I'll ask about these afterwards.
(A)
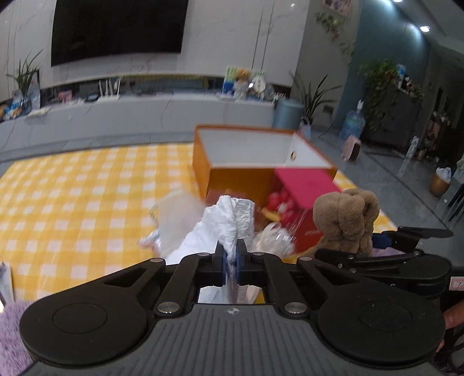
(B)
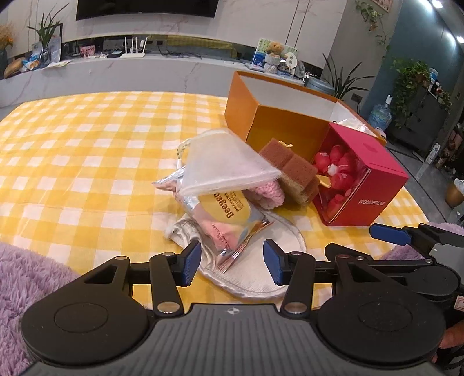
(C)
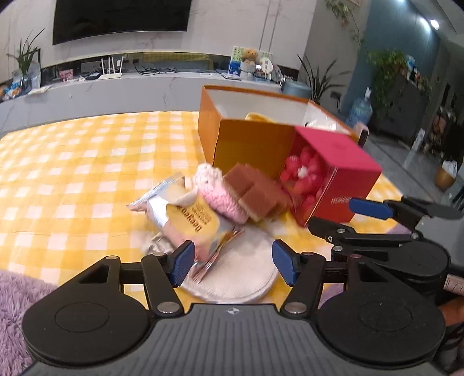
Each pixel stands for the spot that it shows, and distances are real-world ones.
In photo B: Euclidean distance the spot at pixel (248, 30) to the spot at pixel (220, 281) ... 2.02 m
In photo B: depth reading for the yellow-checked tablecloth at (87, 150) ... 0.31 m
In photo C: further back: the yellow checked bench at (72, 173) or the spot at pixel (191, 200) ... the yellow checked bench at (72, 173)
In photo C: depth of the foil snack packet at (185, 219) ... 0.23 m
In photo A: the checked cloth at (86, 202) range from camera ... 0.41 m
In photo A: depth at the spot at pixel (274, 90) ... 2.07 m
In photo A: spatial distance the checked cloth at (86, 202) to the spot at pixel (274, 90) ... 2.14 m
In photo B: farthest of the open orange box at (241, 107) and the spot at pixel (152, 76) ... the spot at pixel (152, 76)
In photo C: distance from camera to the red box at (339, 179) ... 0.27 m
